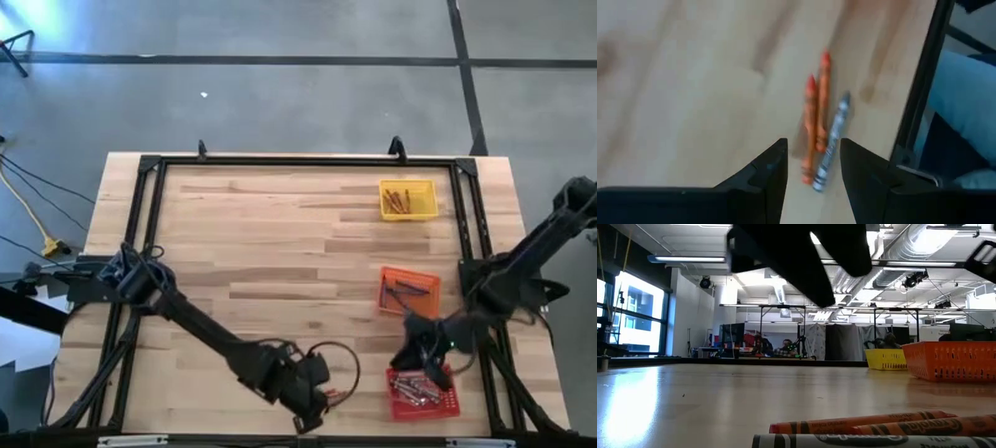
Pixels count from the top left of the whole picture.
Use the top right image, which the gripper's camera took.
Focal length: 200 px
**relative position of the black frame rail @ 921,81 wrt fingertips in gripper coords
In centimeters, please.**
right 11.6 cm, up 1.7 cm, forward 10.8 cm

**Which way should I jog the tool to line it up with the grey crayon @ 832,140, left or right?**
right

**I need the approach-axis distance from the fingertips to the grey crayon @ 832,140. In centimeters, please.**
6.0 cm

